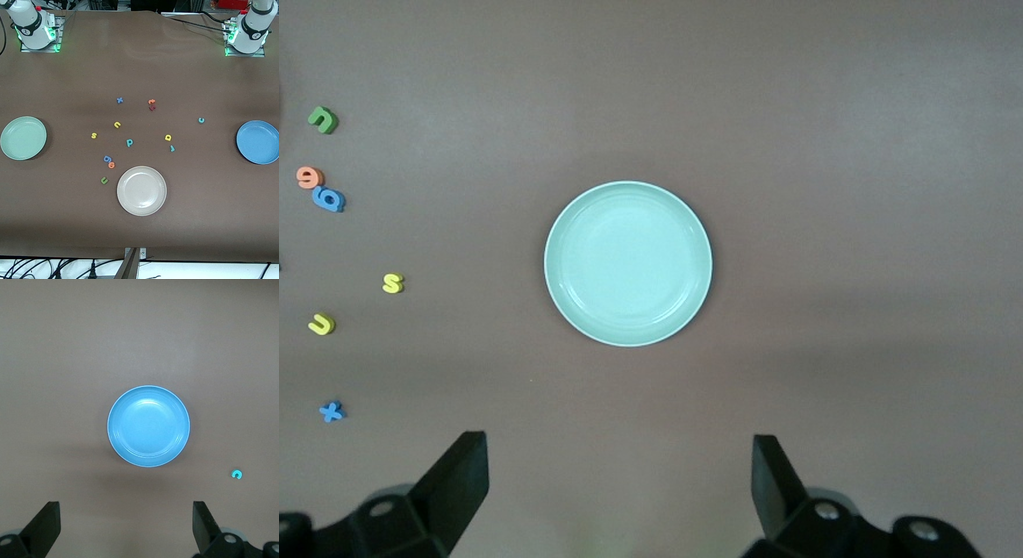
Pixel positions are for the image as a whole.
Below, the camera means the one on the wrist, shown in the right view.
- estimated width of the green plate near (629, 263): 20.1 cm
